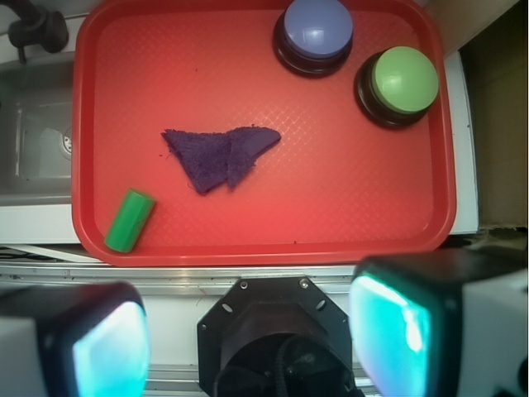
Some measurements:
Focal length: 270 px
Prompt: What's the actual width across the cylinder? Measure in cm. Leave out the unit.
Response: 2.8

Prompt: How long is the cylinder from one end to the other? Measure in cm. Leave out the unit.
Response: 6.3

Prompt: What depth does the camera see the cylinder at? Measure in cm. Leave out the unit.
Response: 26.8

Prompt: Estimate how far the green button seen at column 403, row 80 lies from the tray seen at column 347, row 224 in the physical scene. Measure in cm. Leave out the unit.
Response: 15.8

